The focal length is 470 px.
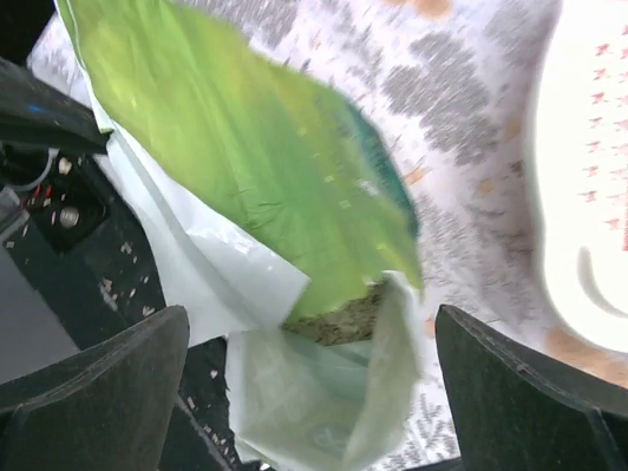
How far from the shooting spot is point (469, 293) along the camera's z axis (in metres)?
0.399

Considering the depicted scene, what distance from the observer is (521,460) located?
0.282 ft

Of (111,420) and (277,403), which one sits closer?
(111,420)

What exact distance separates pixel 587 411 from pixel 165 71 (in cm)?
14.2

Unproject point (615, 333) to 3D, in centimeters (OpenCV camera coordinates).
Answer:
(18.4, 6.0, 27.6)

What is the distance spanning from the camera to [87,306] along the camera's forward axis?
451 millimetres

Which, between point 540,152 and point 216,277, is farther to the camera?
point 540,152

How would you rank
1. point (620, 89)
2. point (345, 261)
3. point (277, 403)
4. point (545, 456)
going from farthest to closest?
point (620, 89) → point (277, 403) → point (345, 261) → point (545, 456)

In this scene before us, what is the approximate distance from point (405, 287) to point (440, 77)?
307 mm

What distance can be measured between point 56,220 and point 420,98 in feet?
1.230

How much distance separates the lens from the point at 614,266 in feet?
0.883

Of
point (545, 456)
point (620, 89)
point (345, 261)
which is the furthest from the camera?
point (620, 89)

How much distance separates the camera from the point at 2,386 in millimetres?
81

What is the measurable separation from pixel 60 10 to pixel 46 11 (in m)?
0.061

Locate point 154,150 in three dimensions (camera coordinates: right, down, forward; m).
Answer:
(-0.047, -0.025, 0.138)

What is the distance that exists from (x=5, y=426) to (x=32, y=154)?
0.459m

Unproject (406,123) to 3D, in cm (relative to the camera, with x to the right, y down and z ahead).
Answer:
(8.5, -10.2, 42.9)

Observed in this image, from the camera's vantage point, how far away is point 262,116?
17.1 centimetres

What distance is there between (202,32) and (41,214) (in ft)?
1.271

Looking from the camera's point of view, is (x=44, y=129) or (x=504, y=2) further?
(x=504, y=2)

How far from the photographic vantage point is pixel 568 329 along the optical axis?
0.947 ft

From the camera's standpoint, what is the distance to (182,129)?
0.146 m

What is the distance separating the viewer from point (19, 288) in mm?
465
